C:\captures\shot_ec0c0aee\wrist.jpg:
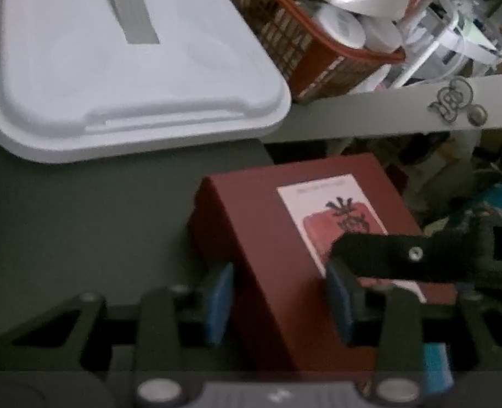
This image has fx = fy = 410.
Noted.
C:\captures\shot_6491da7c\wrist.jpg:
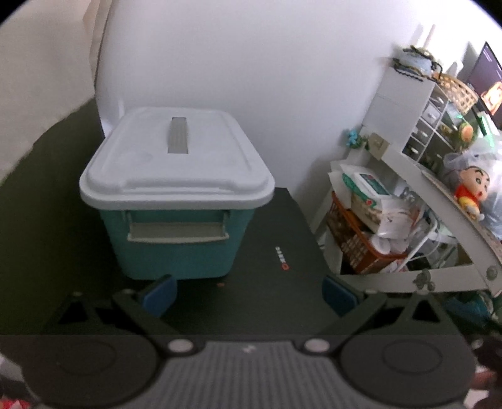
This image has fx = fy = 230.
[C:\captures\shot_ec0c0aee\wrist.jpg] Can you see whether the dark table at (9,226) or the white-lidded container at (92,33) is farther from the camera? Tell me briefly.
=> The white-lidded container is the more distant one.
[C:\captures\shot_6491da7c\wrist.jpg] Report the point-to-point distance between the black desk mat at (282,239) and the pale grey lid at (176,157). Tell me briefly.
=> I'd say 9.4 in.
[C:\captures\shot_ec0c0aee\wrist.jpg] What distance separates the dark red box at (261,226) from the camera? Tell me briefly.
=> 6.7 in, roughly.
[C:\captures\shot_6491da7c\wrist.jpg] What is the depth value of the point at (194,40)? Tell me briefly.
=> 12.4 in.
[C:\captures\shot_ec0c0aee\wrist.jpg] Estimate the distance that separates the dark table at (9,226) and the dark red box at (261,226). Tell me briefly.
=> Roughly 4.7 in.
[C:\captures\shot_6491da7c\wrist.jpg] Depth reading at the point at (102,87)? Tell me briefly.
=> About 12.5 in from the camera.
